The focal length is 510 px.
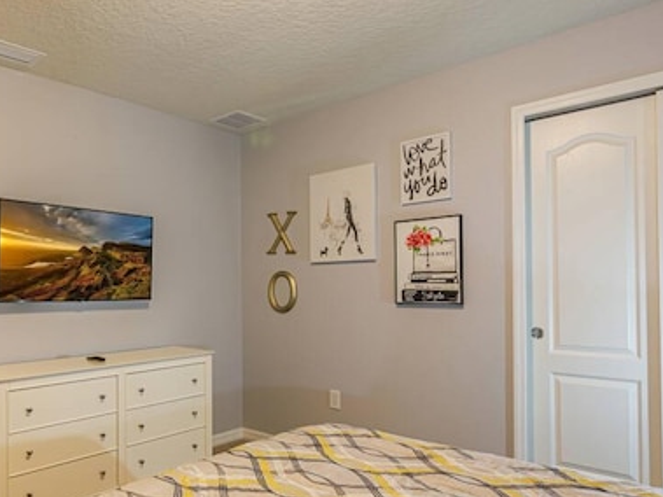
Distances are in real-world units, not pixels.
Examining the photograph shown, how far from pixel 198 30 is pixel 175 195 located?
1.42 meters

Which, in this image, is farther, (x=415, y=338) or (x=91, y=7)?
(x=415, y=338)

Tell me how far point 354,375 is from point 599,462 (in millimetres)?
1444

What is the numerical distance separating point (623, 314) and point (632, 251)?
310 millimetres

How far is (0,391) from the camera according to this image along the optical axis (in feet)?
7.16

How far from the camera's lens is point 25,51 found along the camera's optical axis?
2625 mm

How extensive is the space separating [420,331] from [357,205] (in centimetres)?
95

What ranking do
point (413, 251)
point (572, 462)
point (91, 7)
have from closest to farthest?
1. point (91, 7)
2. point (572, 462)
3. point (413, 251)

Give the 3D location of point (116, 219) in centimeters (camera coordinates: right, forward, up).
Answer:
(-140, 317, 19)

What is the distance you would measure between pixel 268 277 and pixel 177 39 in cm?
192

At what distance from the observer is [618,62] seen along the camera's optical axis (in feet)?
9.15

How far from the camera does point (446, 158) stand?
3235 millimetres

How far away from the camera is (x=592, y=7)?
270cm

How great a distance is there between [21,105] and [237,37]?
4.45ft

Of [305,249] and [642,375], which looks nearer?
[642,375]

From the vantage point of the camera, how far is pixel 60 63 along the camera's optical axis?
281cm

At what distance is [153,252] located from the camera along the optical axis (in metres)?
3.50

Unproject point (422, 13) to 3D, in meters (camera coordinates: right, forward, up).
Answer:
(0.41, 2.61, 1.11)

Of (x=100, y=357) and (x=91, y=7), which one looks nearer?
(x=91, y=7)

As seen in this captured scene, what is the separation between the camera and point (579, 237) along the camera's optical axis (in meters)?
2.85

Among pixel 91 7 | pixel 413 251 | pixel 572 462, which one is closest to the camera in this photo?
pixel 91 7

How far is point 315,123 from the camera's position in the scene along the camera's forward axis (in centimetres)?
384

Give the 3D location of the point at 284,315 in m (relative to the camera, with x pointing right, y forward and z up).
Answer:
(-0.38, 3.91, -0.53)
